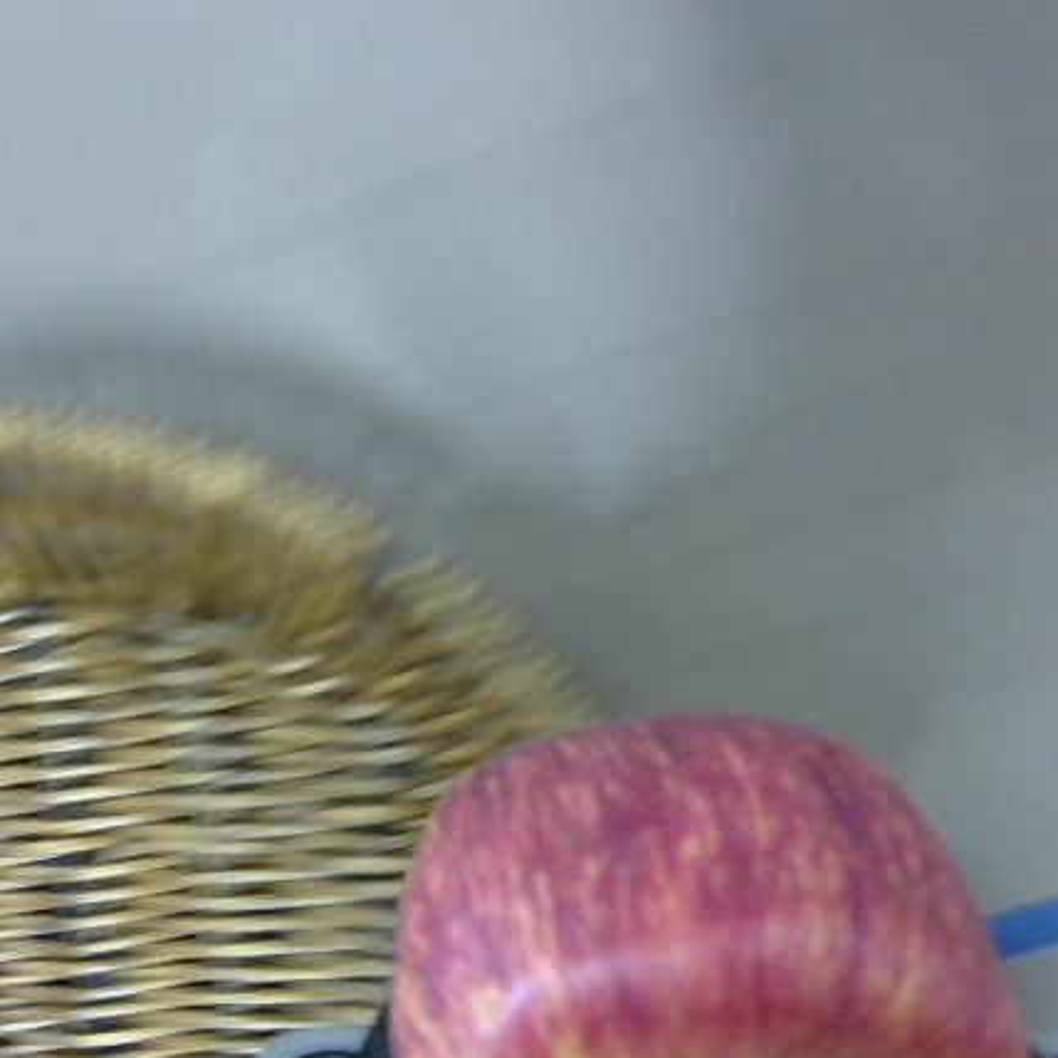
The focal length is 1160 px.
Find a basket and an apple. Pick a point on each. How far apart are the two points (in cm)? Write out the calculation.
Basket: at (114, 715), depth ≈ 19.8 cm
Apple: at (695, 957), depth ≈ 10.0 cm
Gap across the image ≈ 9.0 cm
Depth gap = 19.8 − 10.0 = 9.8 cm
Total distance = √(gap across the image² + depth gap²) = √(9.0² + 9.8²) = 13.3 cm
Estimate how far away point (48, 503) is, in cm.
18.0
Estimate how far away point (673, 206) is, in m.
0.18
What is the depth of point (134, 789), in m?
0.20
